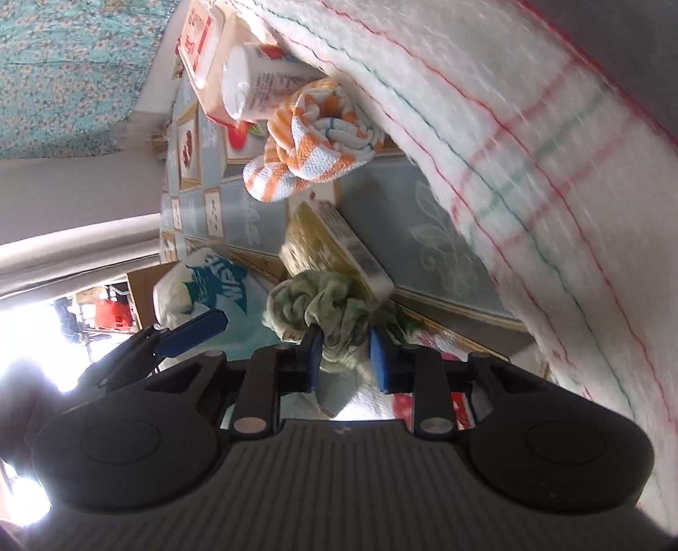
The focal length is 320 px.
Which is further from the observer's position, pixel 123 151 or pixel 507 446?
pixel 123 151

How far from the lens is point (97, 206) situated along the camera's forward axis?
138.9cm

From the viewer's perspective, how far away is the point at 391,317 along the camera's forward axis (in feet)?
0.570

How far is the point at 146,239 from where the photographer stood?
1659 millimetres

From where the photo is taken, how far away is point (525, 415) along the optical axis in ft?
0.175

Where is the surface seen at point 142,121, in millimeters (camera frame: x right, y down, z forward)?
(-1250, -885, 1523)

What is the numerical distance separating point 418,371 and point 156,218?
1.867m

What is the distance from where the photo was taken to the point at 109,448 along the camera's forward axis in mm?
41

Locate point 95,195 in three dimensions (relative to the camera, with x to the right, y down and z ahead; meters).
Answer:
(-1.474, -0.409, 1.412)

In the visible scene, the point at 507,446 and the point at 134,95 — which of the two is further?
the point at 134,95

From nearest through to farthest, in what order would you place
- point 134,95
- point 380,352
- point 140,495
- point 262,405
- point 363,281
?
point 140,495 < point 262,405 < point 380,352 < point 363,281 < point 134,95

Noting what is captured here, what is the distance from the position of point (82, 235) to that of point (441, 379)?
1974 mm

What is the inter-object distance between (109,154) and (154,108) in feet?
1.575

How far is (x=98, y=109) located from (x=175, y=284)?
1.818m

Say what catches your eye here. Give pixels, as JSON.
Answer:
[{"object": "crumpled green-and-white cloth", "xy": [322, 310]}, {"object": "counter", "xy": [445, 237]}]

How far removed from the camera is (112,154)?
157.4 centimetres

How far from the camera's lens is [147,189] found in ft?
5.177

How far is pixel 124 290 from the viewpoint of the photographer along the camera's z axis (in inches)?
72.14
